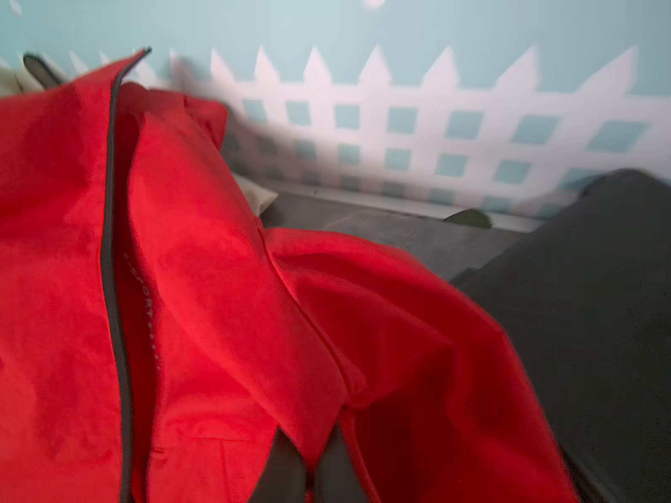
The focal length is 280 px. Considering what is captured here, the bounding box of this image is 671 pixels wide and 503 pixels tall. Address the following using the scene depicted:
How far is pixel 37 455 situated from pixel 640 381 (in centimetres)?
36.3

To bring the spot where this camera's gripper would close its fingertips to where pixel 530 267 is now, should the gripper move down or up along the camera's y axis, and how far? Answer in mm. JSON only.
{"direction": "up", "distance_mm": 36}

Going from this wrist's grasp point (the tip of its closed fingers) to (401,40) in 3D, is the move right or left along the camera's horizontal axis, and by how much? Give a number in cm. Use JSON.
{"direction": "right", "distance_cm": 6.7}

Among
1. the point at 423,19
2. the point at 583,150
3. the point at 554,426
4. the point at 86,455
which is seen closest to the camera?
the point at 86,455

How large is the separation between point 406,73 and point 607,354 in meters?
0.265

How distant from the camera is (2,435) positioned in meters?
0.141

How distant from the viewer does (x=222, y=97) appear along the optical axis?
35.6 centimetres

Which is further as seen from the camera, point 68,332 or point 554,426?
point 554,426

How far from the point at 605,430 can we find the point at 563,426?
0.022m

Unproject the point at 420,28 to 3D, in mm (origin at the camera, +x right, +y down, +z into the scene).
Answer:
(73, -181, 249)

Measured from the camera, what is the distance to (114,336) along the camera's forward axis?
14.9 centimetres

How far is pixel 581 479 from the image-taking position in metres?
0.185

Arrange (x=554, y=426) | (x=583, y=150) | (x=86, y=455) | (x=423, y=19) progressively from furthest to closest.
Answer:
(x=583, y=150) > (x=423, y=19) > (x=554, y=426) > (x=86, y=455)

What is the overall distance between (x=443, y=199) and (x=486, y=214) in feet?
0.176

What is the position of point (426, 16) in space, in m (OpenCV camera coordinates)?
(0.076, -0.185, 0.241)

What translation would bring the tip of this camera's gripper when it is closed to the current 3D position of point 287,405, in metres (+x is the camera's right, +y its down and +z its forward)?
(-0.006, -0.006, -0.013)

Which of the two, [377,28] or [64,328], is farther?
[377,28]

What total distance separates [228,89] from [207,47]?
0.046 metres

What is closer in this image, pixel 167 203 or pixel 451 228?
pixel 167 203

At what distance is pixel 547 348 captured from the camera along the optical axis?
21.6cm

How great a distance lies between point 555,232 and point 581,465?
0.525 feet

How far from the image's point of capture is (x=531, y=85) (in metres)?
0.263

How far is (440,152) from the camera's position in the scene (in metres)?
0.339

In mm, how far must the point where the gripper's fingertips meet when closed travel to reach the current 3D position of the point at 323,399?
15

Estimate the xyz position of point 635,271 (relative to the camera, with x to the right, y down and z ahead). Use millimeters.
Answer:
(226, 14, 237)

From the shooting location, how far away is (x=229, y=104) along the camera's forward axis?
1.190ft

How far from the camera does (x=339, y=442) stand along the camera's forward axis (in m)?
0.069
